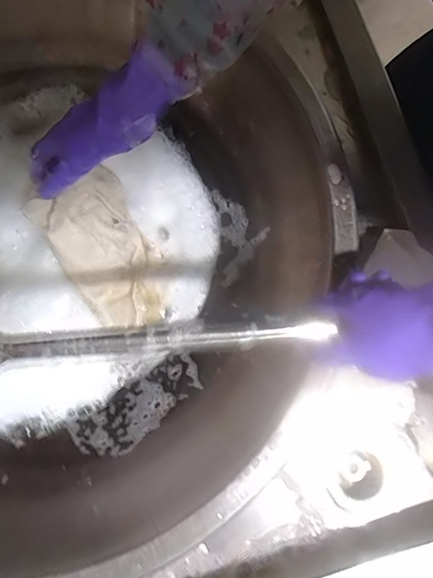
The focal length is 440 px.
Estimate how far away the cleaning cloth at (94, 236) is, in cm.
64.0
